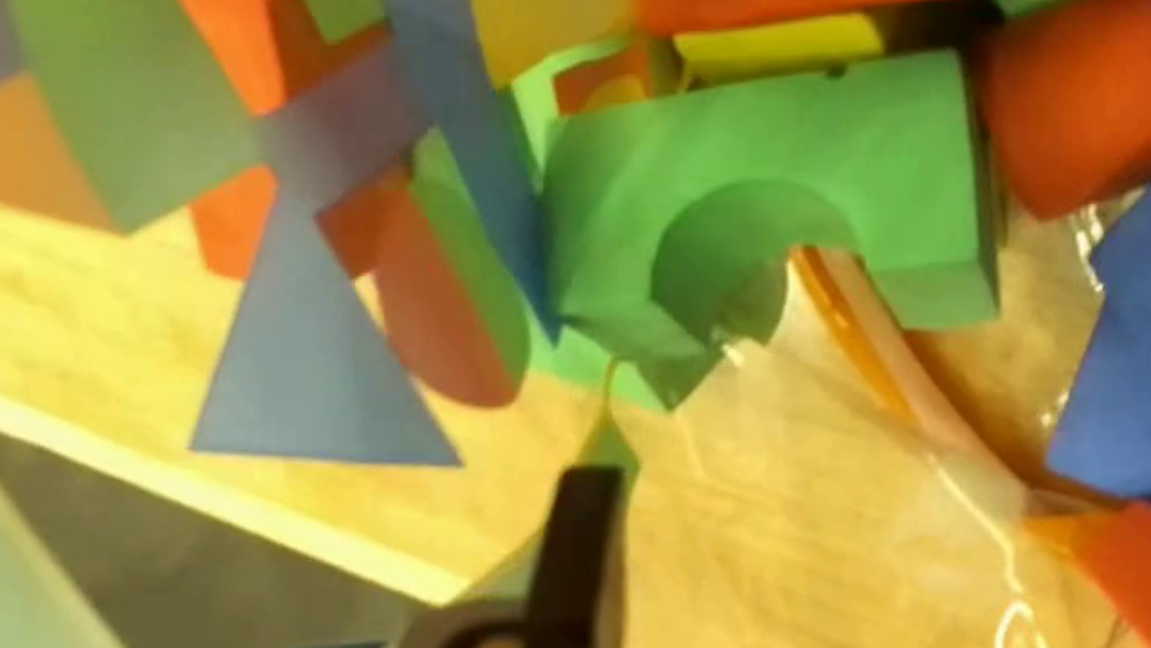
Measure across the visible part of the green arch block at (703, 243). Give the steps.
Real size ~ 7.9 cm
Endpoints: (545, 275), (992, 185)
Apparent size = sqrt((992 - 545)**2 + (275 - 185)**2) = 456 px
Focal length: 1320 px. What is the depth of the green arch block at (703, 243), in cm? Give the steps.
Depth = focal length * real size / apparent size = 1320 * 7.9 / 456 = 22.9 cm
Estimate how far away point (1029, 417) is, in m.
0.310
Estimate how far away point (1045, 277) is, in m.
0.292
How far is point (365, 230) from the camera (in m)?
0.197
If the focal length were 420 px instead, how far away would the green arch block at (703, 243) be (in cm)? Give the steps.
Depth = focal length * real size / apparent size = 420 * 7.9 / 456 = 7.3 cm
